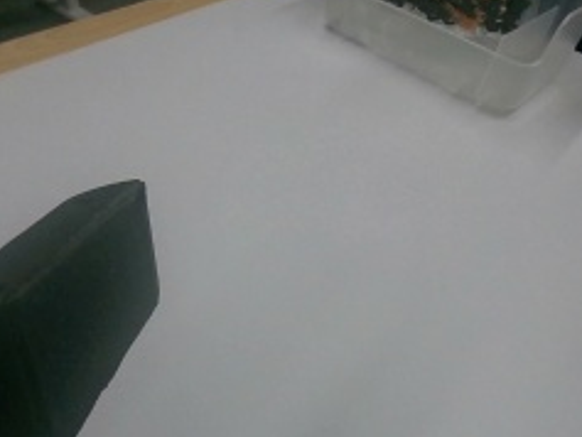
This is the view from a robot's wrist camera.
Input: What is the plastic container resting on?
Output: The plastic container is resting on a plain white surface.
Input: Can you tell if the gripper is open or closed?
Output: I can't tell for sure, because only one dark finger is in view at the left edge.
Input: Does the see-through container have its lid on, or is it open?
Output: It looks open.
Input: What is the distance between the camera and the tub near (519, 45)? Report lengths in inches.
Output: 17.6in
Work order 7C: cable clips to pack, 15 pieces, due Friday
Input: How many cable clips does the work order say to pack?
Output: The work order says to pack 15 pieces.
